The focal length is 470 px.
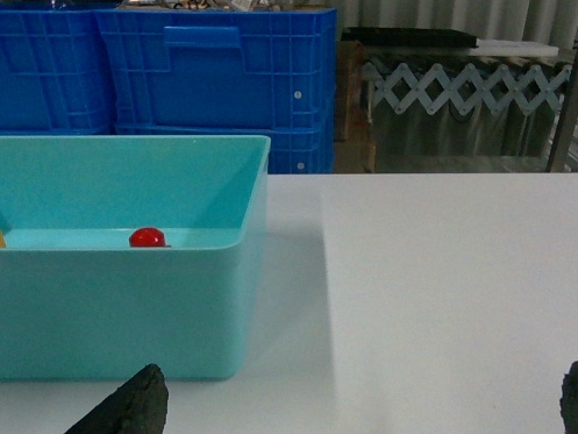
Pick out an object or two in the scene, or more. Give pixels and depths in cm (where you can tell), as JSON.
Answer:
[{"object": "blue box", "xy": [99, 303]}, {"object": "folding lattice barrier", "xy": [471, 89], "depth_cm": 158.4}, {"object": "red block", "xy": [147, 237], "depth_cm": 36.4}]

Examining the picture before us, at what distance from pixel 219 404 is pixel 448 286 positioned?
0.224 m

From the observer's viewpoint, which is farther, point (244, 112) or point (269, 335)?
point (244, 112)

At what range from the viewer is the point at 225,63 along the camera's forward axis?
66.0 cm

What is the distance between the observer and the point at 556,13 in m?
2.108

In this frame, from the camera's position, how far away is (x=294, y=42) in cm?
63.8

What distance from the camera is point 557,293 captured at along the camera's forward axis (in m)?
0.393

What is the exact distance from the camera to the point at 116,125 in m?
0.726

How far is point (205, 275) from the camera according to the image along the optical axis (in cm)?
26.2

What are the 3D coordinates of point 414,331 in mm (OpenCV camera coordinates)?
(96, 88, 349)

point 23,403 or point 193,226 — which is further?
point 193,226

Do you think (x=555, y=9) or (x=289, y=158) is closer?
(x=289, y=158)

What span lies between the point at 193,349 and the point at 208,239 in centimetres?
19.8

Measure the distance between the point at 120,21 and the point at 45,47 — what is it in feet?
0.334

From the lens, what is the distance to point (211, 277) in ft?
0.862

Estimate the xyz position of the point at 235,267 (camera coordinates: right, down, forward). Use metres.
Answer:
(-0.030, 0.029, 0.263)

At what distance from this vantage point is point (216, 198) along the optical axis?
48.3cm

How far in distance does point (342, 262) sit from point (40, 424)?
0.879 ft
